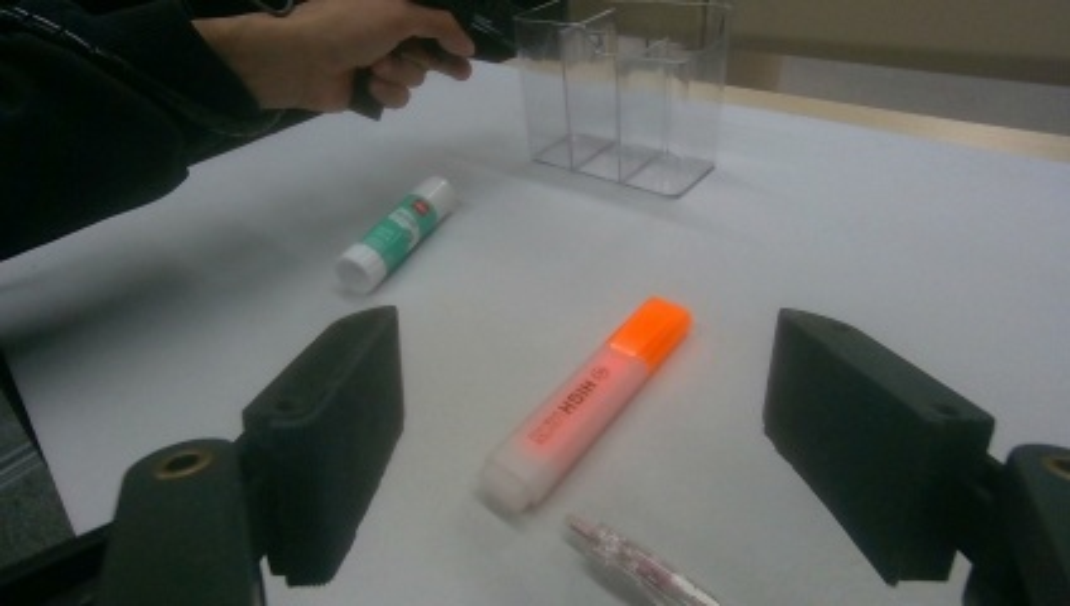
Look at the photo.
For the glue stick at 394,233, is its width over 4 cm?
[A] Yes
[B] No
B
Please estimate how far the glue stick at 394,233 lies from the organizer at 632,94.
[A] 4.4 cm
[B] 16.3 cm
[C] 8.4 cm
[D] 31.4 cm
B
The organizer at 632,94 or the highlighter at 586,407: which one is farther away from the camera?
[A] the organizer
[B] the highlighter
A
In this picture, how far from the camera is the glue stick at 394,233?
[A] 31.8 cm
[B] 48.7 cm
A
